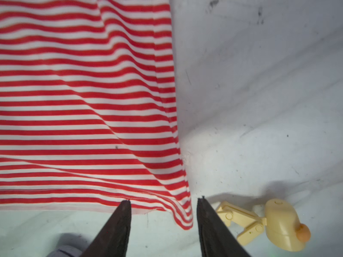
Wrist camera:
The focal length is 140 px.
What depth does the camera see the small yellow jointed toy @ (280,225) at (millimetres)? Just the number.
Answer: 153
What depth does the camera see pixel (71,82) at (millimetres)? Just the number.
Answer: 129
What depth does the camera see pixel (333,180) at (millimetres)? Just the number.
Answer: 180
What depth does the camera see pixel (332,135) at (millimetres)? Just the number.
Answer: 166
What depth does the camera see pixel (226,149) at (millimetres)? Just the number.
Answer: 165
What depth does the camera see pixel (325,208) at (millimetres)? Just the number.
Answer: 189
